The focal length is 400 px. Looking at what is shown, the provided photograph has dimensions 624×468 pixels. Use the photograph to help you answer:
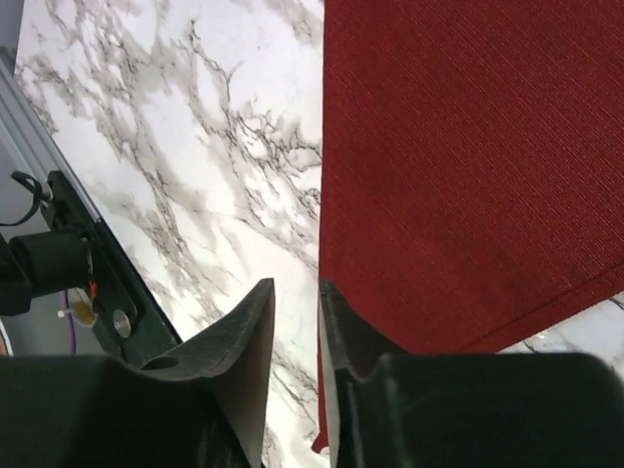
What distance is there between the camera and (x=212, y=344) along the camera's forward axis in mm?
85

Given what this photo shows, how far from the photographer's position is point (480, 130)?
0.587 ft

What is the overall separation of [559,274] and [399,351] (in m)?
0.128

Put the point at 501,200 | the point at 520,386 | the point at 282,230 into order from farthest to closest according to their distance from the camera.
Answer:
the point at 282,230 → the point at 501,200 → the point at 520,386

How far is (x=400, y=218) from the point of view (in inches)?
8.20

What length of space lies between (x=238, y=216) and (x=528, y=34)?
0.652 ft

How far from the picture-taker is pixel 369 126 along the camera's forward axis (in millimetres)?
209

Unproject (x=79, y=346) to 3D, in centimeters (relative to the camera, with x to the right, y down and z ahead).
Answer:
(-28.4, 13.9, 47.8)

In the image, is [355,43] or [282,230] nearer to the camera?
[355,43]

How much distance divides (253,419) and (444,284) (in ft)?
0.441

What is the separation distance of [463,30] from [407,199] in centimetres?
8.1

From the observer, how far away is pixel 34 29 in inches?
16.14

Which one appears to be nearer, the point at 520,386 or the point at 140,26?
the point at 520,386

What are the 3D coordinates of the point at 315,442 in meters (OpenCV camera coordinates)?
(0.002, 0.147, 0.276)

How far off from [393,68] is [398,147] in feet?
0.127

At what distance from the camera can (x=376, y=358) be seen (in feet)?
0.248

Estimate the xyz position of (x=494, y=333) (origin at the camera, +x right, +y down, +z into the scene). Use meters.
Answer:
(0.089, 0.048, 0.189)

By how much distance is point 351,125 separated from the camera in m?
0.215

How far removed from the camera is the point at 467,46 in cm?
17.6

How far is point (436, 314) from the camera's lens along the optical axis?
0.205 meters

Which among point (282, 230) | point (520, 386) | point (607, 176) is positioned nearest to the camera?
point (520, 386)

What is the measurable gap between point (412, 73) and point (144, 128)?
0.235 metres

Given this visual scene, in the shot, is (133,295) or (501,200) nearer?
(501,200)
